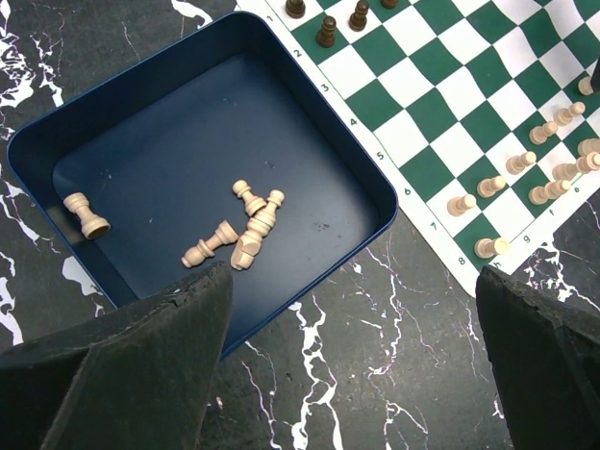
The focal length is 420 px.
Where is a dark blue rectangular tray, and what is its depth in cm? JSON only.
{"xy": [212, 117], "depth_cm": 32.3}
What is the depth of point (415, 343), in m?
0.331
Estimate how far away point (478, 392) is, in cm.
33.6
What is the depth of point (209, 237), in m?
0.309
